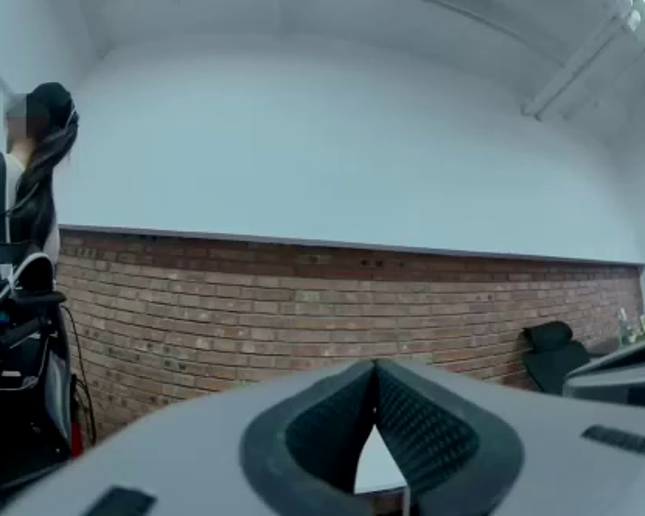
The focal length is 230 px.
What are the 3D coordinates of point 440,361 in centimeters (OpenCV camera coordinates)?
(55.4, 51.5, 99.3)

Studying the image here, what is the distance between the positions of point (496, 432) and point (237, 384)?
3.681 feet

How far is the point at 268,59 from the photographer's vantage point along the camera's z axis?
1.29 m

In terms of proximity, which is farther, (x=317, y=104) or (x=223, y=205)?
(x=317, y=104)

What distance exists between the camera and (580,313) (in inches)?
41.66

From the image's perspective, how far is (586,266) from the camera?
1159 mm

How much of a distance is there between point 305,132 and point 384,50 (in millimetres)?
1141

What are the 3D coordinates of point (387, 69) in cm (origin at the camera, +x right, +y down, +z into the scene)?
(40.9, -135.2, 133.5)

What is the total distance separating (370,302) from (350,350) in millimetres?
238

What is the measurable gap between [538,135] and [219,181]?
238.3 cm

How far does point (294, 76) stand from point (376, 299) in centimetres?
140.8

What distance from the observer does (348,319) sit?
1.04 metres

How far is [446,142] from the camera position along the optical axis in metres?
1.19

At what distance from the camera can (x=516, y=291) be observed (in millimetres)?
1097

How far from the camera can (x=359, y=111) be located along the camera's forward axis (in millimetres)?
1200

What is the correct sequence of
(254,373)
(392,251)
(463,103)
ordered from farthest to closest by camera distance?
1. (463,103)
2. (392,251)
3. (254,373)

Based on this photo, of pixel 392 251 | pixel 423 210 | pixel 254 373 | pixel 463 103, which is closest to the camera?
pixel 254 373

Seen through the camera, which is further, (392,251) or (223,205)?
(392,251)

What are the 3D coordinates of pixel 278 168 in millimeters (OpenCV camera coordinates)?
(-213, -417, 1073)

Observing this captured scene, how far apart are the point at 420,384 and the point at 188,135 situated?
1.45 metres

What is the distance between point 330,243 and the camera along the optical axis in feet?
3.34

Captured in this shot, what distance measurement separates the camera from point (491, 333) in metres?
1.03
